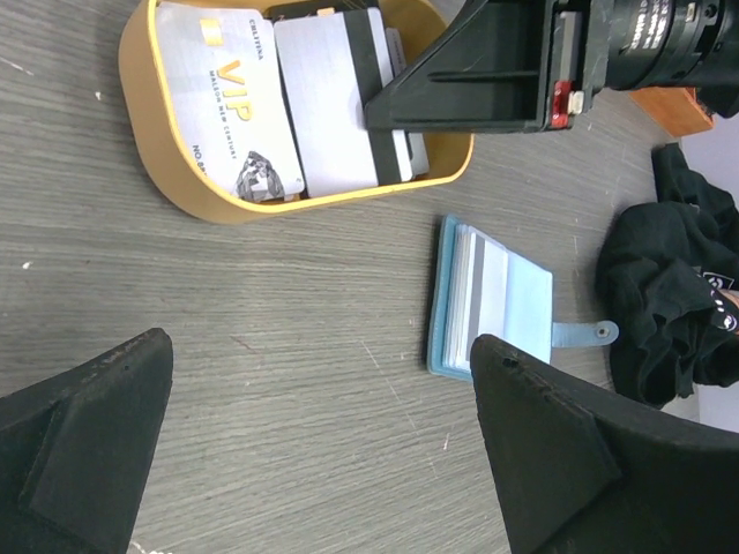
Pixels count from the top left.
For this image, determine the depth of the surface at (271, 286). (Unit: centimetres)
about 24.1 centimetres
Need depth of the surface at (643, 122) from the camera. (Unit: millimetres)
about 651 millimetres
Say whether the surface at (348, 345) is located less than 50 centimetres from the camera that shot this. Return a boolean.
true
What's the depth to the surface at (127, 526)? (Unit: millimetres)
about 110 millimetres
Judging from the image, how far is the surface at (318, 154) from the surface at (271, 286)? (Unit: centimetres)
about 6.8 centimetres
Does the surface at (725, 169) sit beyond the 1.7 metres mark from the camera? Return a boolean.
false
